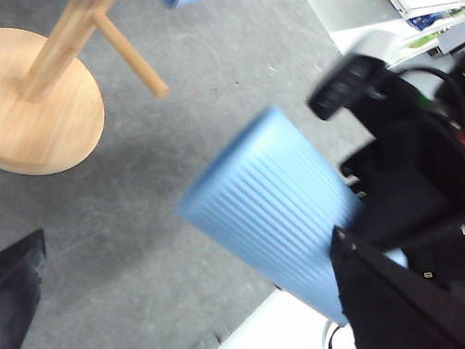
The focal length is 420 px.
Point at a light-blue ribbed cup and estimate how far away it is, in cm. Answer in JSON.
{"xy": [271, 200], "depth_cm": 20.5}
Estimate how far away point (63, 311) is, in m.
0.33
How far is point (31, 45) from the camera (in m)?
0.41
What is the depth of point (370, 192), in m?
0.24
